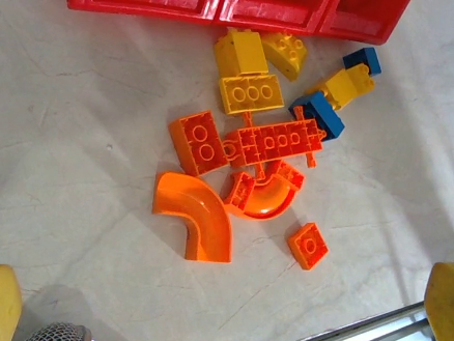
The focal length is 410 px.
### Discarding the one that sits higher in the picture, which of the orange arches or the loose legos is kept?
the orange arches

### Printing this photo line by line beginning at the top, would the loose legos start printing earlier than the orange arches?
yes

